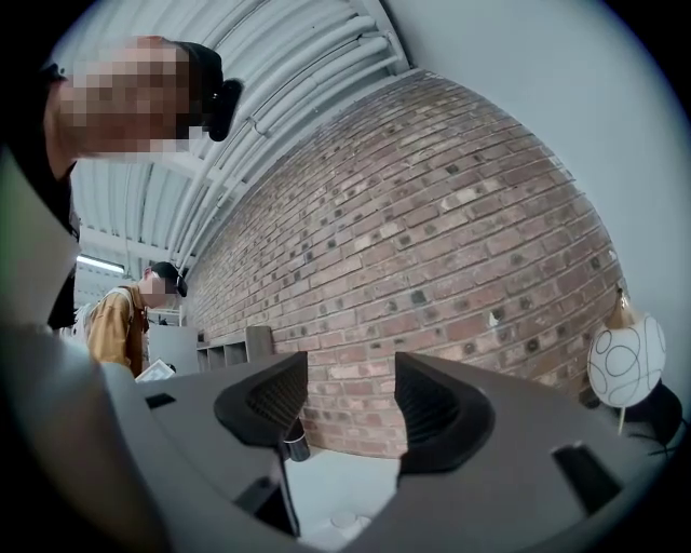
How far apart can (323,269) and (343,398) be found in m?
0.483

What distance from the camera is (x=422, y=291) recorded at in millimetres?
441

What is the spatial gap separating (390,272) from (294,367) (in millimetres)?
451

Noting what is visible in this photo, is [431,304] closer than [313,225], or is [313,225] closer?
[431,304]

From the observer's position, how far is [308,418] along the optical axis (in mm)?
548

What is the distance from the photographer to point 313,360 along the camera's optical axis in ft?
1.915

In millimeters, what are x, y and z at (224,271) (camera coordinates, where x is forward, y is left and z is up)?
(1186, 1049, 28)

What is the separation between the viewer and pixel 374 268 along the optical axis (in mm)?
529

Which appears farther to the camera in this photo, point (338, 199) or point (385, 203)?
point (338, 199)

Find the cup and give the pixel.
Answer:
(343, 522)

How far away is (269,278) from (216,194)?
1132mm

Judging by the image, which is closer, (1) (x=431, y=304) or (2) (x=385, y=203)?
(1) (x=431, y=304)

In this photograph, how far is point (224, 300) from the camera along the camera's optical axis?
1.099m

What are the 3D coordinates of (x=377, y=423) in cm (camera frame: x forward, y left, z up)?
(42.0, -9.5, -48.7)

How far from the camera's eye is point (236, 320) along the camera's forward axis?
36.98 inches

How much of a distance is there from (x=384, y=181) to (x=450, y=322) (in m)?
0.532

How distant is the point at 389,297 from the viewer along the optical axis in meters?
0.490

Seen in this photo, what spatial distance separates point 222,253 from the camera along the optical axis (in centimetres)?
128.5
